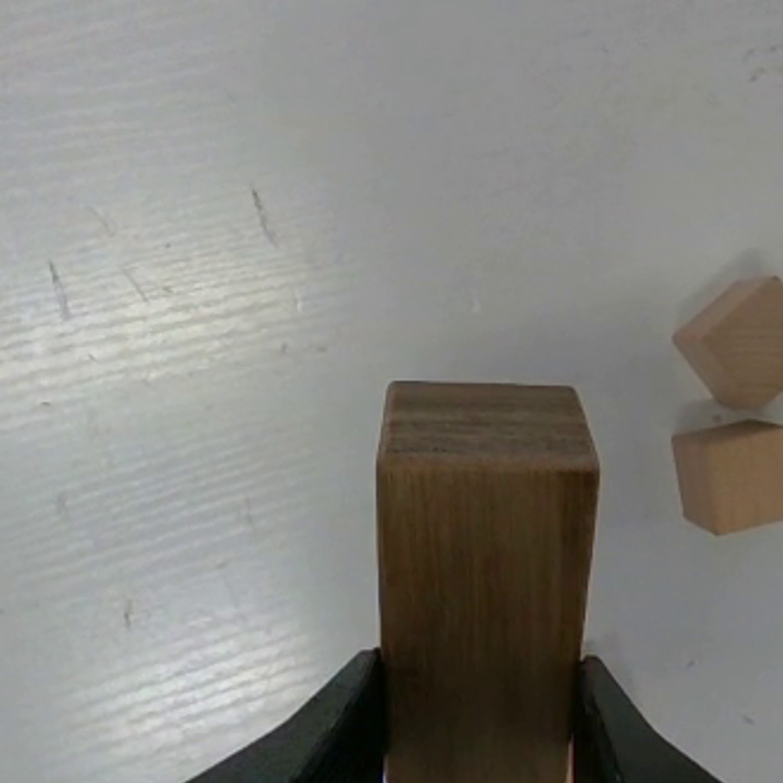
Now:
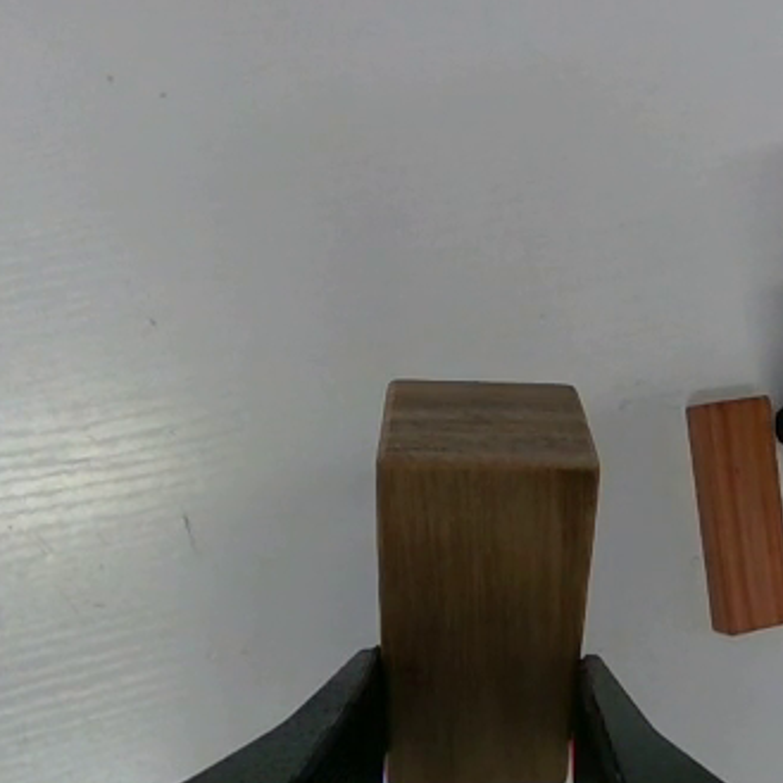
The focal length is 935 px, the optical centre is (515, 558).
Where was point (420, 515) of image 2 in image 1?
moved
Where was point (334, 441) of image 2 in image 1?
[416, 106]
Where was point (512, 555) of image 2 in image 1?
moved
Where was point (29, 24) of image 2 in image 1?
out of view
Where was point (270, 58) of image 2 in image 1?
out of view
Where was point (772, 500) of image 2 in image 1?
moved
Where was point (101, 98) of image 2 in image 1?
out of view
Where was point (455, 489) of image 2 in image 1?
moved
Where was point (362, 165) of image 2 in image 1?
out of view
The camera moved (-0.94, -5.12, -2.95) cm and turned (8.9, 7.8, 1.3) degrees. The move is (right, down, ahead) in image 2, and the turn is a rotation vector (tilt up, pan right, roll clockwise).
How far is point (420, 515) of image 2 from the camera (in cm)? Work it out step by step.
Match in image 1: it moved, so can't triangulate
Depth: about 12.7 cm
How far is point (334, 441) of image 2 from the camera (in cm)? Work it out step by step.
Match in image 1: (416, 106)
Lens distortion: small
With the camera's turn undone = (416, 106) rotated by (-8.9, -7.8, -1.3) degrees = (286, 269)
Parallax in y = 269 - 441 = -172 px
Pixels from centre = 269 - 558 = -289 px
Depth = (focal length * move down - pixels from centre * move ahead) / parallax = (935 * (-5.12) - (-289) * (-2.95)) / (-172) = (-4787.2 - 852.55) / (-172) = -5639.75 / (-172) = 32.8 cm
